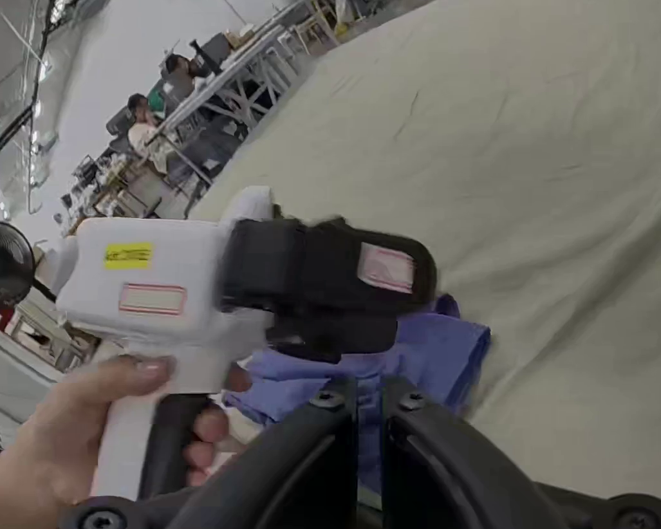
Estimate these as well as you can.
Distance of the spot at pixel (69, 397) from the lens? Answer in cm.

16.2 centimetres

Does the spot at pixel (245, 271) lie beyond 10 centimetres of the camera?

Yes

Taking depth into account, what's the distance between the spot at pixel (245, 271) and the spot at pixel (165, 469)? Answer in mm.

114 millimetres

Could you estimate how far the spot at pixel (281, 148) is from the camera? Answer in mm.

1001 millimetres

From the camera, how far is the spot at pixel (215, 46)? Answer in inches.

99.8 inches

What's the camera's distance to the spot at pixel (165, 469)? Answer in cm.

16.1 centimetres

